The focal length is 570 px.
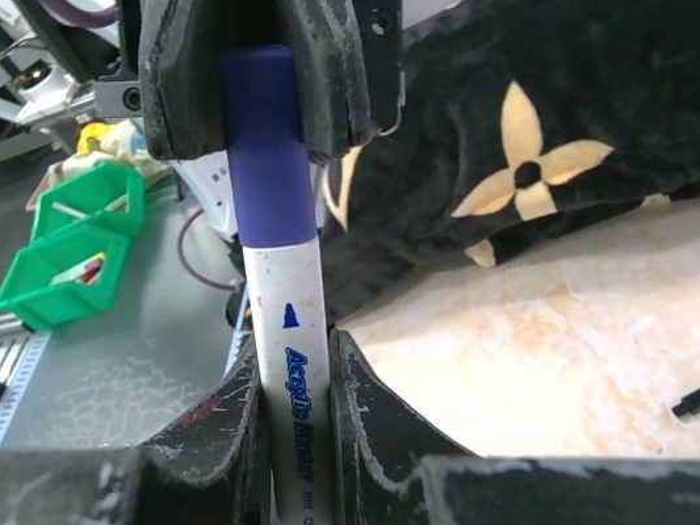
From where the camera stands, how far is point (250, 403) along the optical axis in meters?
0.094

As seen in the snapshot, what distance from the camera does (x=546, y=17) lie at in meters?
0.525

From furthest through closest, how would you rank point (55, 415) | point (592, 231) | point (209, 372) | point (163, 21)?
1. point (55, 415)
2. point (209, 372)
3. point (592, 231)
4. point (163, 21)

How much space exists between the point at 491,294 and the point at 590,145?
17.9 centimetres

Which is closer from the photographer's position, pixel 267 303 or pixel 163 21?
pixel 163 21

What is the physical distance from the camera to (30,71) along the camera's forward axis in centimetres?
135.0

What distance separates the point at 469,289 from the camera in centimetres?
61.9

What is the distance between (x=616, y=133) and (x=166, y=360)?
1.853 ft

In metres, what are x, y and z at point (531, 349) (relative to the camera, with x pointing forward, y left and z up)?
(0.549, -0.172, -0.083)

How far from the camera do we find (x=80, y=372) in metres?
0.759

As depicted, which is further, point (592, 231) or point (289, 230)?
point (592, 231)

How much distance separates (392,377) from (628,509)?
562mm

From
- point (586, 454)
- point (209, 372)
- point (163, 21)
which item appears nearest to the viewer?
point (163, 21)

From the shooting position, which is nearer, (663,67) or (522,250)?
(663,67)

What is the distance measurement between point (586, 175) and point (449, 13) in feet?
0.754

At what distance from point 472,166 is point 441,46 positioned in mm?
129

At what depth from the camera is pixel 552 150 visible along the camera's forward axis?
512mm

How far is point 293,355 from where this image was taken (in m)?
0.105

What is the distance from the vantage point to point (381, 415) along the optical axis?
0.295 ft

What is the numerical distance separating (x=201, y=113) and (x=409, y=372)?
1.735ft

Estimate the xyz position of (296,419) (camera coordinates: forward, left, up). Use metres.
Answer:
(0.108, 0.010, -0.030)

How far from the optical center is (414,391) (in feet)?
1.858

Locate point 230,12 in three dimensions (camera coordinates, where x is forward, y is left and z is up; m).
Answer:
(0.087, 0.019, 0.039)
